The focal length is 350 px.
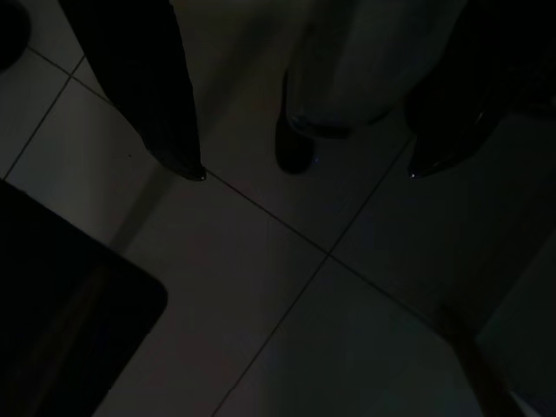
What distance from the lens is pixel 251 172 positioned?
0.629m

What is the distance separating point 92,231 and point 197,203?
205mm

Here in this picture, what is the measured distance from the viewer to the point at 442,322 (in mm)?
634

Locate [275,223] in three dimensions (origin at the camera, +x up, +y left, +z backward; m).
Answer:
(-0.019, 0.004, -0.638)

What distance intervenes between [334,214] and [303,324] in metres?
0.220

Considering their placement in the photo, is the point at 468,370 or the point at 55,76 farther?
the point at 55,76

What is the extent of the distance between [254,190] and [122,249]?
0.271 m

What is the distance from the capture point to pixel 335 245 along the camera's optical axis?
0.640 meters

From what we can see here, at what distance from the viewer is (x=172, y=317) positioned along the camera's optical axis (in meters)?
0.658

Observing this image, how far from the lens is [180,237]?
64.0cm

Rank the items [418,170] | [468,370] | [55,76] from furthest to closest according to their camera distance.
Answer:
[55,76], [468,370], [418,170]

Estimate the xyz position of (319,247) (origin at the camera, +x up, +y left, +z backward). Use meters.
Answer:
(-0.063, -0.076, -0.641)

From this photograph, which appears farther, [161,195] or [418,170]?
[161,195]

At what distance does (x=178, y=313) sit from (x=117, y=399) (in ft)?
0.733

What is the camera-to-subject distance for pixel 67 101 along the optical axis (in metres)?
0.616

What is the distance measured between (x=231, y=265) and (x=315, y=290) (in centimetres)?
16.6

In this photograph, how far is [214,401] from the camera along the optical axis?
2.229 feet

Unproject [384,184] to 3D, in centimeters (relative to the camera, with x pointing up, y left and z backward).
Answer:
(5.2, -19.4, -62.8)

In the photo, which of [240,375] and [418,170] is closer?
[418,170]

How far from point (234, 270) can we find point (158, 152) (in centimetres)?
57.0

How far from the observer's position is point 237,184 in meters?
0.631

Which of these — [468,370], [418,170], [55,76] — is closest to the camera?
[418,170]

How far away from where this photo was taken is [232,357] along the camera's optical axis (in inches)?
26.27
